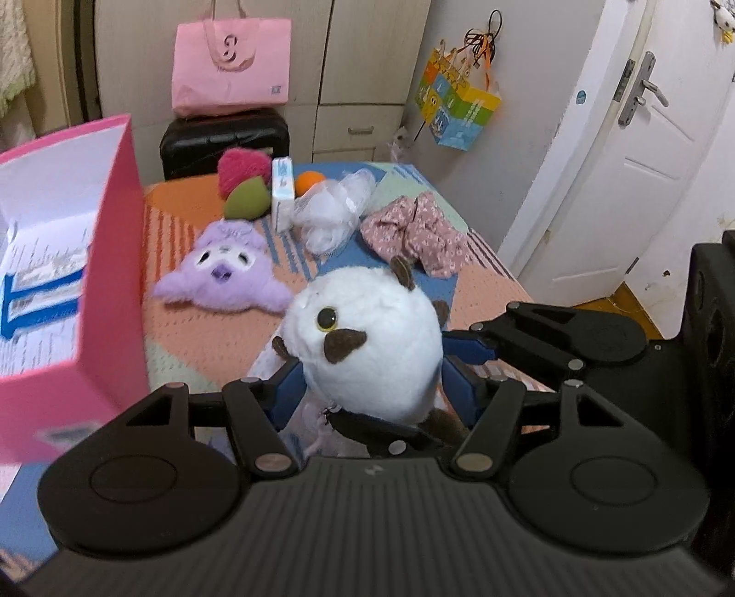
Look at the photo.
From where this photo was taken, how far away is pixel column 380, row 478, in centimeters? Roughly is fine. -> 5 cm
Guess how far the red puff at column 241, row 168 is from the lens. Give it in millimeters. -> 329 mm
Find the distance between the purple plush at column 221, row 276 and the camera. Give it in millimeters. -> 239 mm
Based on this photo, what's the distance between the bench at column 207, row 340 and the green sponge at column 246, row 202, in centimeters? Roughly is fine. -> 15 cm
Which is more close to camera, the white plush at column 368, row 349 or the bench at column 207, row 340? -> The white plush
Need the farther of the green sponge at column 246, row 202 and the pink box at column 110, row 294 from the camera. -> The green sponge
